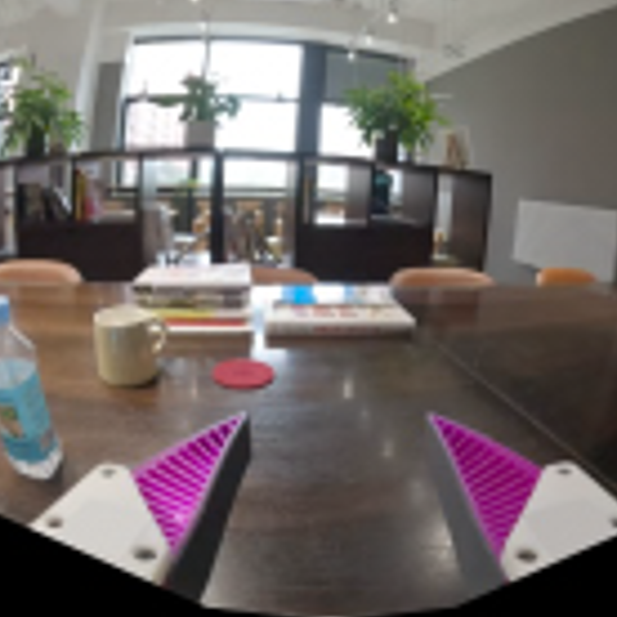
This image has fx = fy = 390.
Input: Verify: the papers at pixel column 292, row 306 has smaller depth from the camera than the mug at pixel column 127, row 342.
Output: nope
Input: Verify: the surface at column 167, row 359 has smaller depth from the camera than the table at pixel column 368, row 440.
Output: nope
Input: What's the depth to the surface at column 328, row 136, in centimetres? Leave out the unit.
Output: 599.3
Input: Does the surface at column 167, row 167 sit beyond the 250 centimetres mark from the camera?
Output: yep
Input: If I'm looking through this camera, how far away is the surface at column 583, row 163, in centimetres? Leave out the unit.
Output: 284.8
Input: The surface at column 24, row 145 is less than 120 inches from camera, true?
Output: yep
